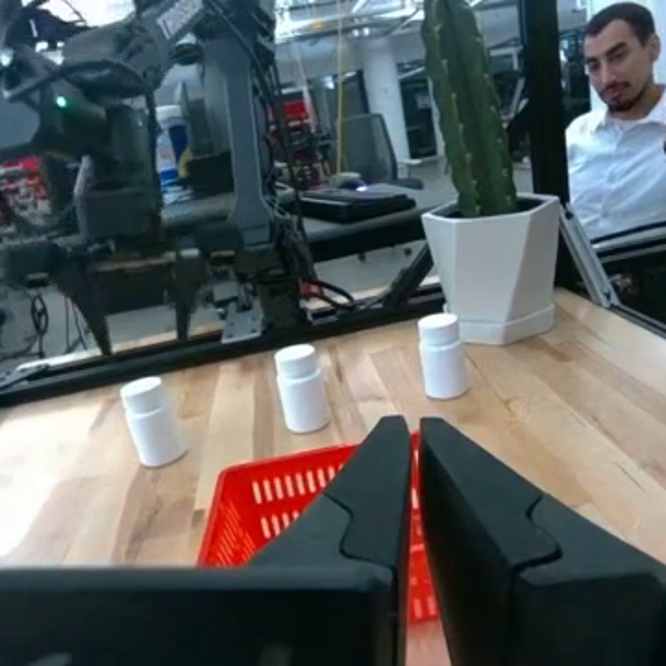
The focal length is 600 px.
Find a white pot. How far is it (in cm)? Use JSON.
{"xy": [494, 252], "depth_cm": 59.7}
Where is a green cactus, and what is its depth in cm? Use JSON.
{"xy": [474, 141], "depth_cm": 61.1}
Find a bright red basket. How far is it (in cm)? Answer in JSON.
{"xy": [252, 520], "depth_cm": 34.2}
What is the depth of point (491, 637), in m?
0.065
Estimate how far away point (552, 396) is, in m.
0.502
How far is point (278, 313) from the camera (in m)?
0.764
